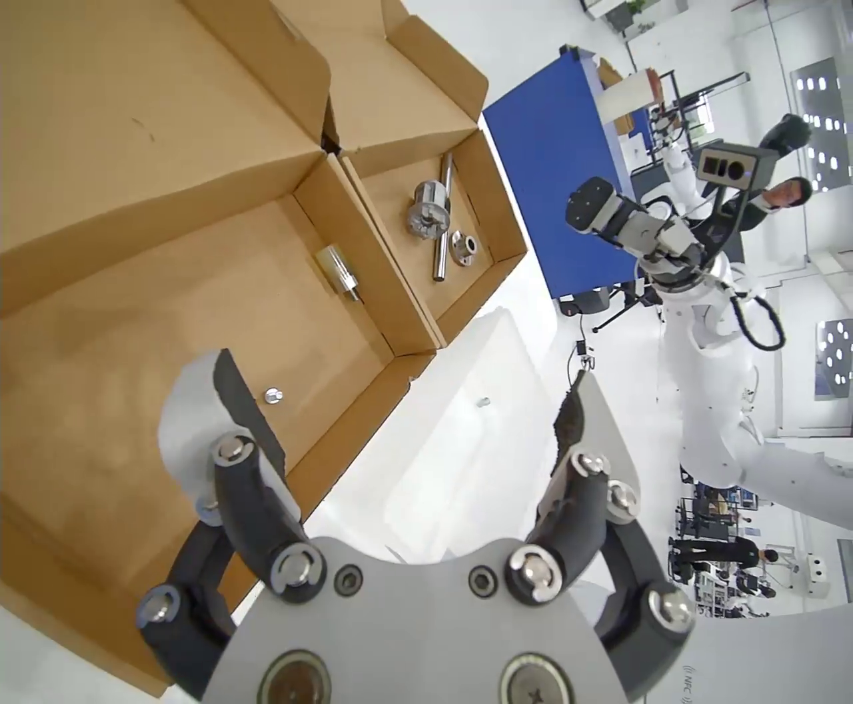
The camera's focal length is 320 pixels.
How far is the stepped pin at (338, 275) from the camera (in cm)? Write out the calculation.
Real span ≈ 6.0 cm
Opposite edges: (323, 248), (354, 301)
Apparent span = √((354 − 323)² + (301 − 248)²) = 61 px
Depth = focal length × real span ÷ apparent span = 320 × 6.0 ÷ 61 = 31.5 cm
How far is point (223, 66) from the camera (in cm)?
23.3
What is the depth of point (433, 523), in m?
0.396
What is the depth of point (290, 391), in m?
0.283
